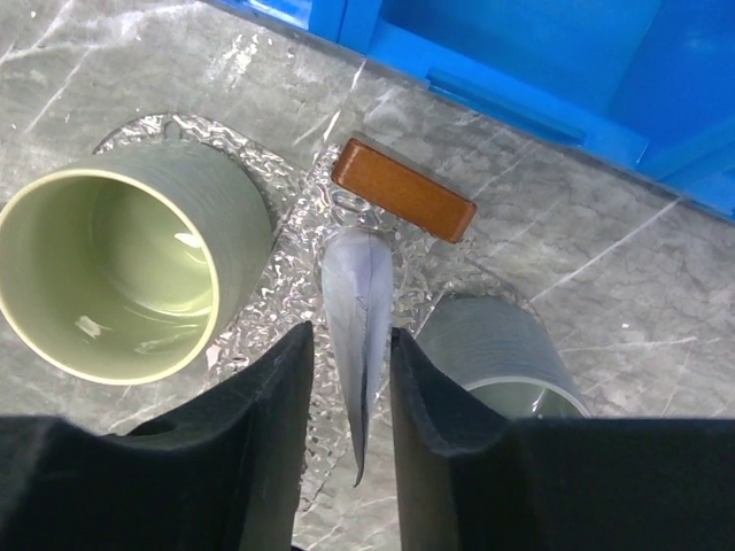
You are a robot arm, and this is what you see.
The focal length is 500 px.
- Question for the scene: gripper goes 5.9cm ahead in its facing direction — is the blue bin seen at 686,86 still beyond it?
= yes
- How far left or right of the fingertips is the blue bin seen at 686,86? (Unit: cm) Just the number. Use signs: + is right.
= 13.7
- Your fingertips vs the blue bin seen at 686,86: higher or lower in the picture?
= lower
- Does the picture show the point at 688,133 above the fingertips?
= yes
